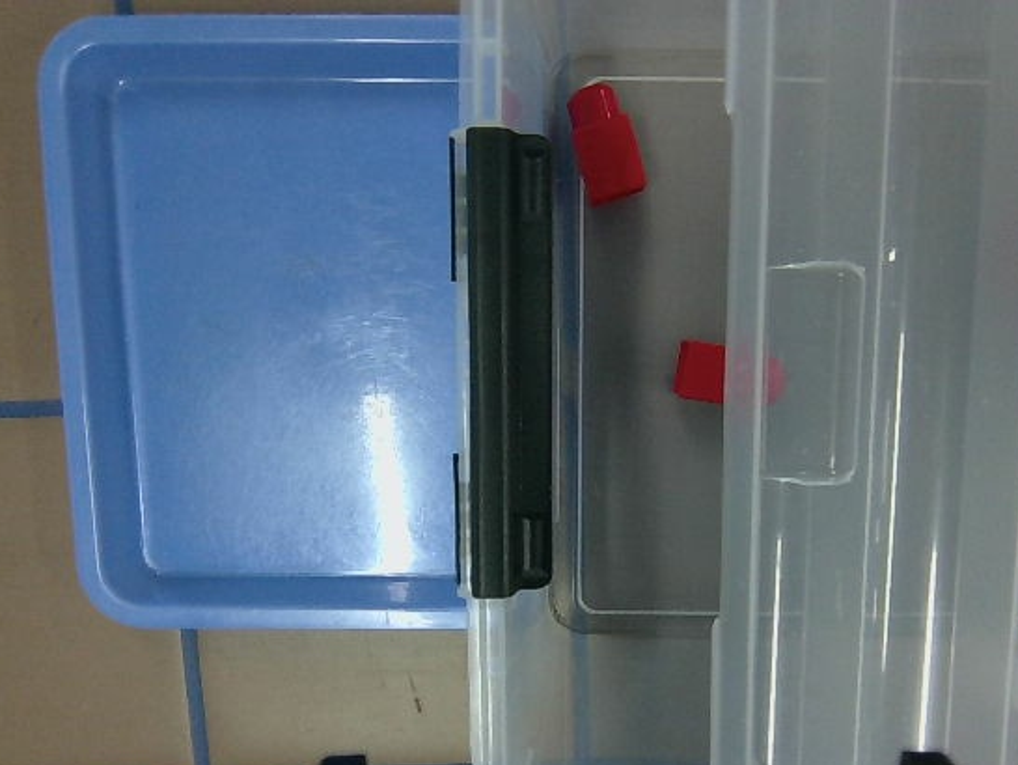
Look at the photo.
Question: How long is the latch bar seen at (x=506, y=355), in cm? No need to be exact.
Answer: 18 cm

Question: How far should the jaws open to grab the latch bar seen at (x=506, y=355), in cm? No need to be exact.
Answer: 3 cm

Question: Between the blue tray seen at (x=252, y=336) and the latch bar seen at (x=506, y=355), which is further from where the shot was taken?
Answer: The blue tray

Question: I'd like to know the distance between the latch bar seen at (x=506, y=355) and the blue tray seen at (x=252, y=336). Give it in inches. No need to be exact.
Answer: 9 in

